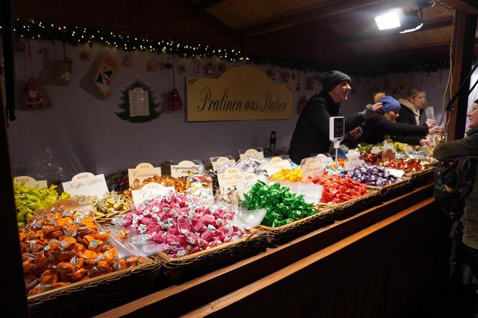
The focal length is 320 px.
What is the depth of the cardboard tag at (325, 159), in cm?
244.1
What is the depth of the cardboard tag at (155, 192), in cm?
156.6
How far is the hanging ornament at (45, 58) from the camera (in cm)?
305.9
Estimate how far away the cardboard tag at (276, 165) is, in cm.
224.3
